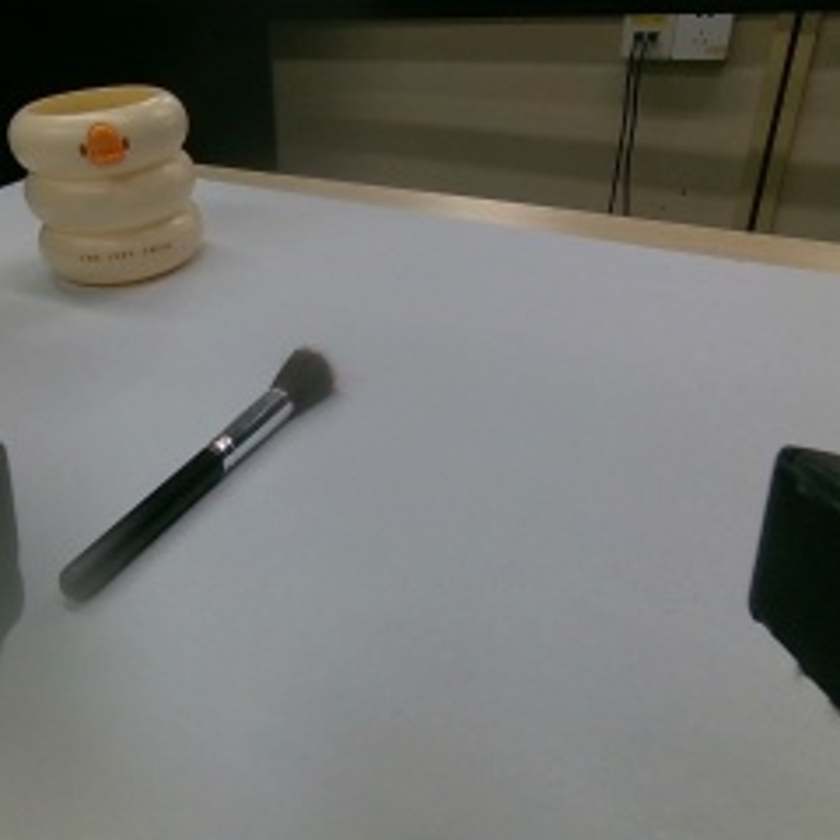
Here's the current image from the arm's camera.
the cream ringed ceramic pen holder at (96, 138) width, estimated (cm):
9.7
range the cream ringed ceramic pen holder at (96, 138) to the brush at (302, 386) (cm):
19.4
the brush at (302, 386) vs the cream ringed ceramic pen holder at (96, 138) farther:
cream ringed ceramic pen holder
